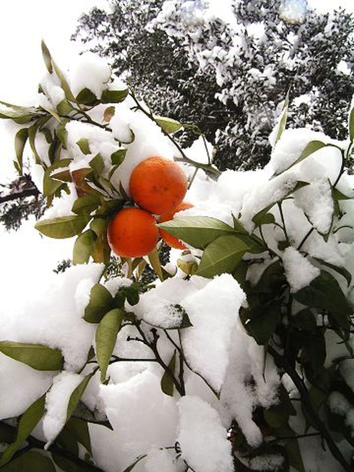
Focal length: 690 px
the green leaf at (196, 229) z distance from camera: 0.678 meters
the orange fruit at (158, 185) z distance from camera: 0.785 meters
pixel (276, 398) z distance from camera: 0.697 meters
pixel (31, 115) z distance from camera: 0.835 meters
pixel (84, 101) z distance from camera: 0.845 meters
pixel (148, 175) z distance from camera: 0.791 meters
